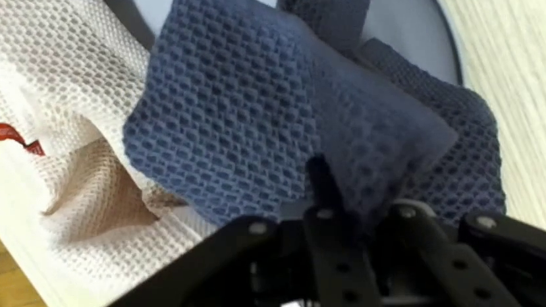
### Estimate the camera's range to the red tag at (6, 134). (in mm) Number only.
279

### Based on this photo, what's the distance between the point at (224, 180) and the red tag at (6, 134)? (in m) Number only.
0.182

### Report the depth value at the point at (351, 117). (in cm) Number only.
13.9

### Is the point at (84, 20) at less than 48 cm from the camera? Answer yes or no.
Yes.

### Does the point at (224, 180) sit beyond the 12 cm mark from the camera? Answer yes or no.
Yes.

